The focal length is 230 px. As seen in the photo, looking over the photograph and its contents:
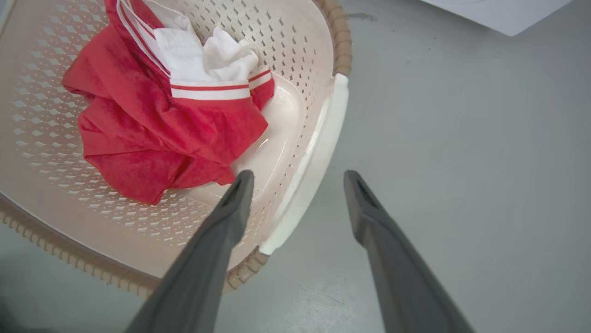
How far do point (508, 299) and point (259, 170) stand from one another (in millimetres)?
382

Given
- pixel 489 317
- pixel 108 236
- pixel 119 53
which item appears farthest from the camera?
pixel 489 317

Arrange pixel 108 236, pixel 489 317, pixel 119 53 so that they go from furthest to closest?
pixel 489 317 > pixel 119 53 > pixel 108 236

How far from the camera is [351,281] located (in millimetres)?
305

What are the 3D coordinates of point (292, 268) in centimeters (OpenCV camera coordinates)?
(-0.2, 14.3, 30.8)

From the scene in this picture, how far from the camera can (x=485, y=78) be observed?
0.30 meters

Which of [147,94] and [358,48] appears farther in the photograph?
[358,48]

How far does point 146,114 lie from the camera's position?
22.0 cm

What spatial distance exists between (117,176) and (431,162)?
1.226 ft

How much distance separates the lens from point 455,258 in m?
0.30

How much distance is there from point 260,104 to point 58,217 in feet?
0.70

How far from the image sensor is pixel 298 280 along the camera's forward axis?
1.008ft

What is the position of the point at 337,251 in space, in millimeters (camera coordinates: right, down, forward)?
(59, 118, 306)

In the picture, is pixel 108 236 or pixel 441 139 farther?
pixel 441 139

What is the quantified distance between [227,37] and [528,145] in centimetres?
41.5

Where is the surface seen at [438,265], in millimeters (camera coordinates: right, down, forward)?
(195, 139, 303)

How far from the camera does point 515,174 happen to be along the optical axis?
30.0 centimetres

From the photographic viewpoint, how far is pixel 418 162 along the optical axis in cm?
30.6

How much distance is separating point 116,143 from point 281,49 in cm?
19.2

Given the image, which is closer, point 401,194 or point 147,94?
point 147,94

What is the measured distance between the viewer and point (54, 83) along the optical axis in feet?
0.78

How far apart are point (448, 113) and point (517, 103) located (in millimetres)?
99

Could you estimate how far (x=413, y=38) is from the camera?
30.6 cm
